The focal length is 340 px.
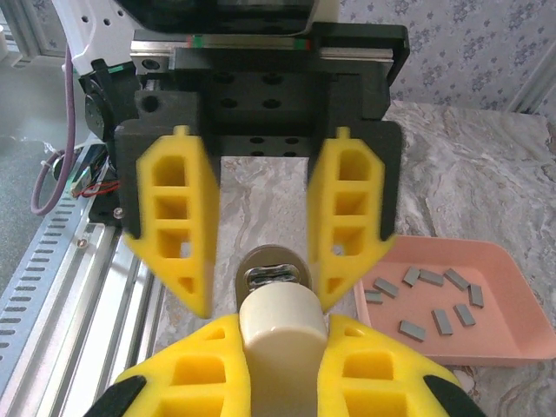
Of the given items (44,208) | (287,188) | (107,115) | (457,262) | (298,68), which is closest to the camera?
(298,68)

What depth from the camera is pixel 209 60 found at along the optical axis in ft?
0.359

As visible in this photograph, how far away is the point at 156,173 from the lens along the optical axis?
110 millimetres

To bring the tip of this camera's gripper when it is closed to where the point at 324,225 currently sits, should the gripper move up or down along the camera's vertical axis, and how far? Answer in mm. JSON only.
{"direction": "up", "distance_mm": 30}

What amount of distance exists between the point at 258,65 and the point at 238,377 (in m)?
0.091

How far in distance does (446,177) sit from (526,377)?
0.965 ft

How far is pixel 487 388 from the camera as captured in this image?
31.8cm

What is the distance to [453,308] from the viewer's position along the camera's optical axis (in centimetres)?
36.9

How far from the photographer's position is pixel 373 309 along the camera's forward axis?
35.7cm

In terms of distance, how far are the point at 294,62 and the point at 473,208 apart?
1.545 ft

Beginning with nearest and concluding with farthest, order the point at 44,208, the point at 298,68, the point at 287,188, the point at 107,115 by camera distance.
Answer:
1. the point at 298,68
2. the point at 107,115
3. the point at 44,208
4. the point at 287,188

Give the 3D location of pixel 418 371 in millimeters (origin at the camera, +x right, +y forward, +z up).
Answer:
(26, 64, -31)

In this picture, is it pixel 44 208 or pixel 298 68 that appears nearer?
pixel 298 68

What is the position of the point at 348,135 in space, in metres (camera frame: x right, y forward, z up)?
(0.023, 0.110, 0.024)

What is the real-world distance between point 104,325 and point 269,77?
0.298 m

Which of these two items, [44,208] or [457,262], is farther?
[457,262]

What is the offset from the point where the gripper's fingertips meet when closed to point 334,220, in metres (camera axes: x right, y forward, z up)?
(0.017, 0.019, 0.032)

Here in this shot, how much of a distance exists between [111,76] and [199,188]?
11.20 inches

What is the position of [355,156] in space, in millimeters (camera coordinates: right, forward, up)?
(25, 113, 17)

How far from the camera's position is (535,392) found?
32.2 centimetres

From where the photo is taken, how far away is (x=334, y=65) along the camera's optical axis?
0.112 m

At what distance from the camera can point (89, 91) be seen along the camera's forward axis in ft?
1.147

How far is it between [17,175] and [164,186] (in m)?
0.425

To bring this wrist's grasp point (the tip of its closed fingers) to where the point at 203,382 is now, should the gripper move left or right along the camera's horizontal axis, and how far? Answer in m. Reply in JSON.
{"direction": "left", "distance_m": 0.017}

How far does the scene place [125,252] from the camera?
369 mm

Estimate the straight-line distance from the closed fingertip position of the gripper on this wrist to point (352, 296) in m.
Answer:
0.288
